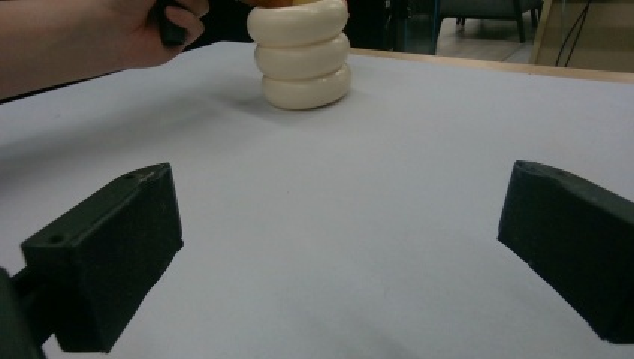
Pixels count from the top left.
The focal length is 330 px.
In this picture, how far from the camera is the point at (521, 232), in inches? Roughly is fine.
3 inches
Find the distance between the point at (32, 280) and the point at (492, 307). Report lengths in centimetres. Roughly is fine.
16 centimetres
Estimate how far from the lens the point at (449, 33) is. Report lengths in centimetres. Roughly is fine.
328 centimetres
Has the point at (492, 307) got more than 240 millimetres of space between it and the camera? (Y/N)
N
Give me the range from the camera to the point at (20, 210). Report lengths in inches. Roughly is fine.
10 inches
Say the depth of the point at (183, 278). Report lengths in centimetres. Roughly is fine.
18 centimetres
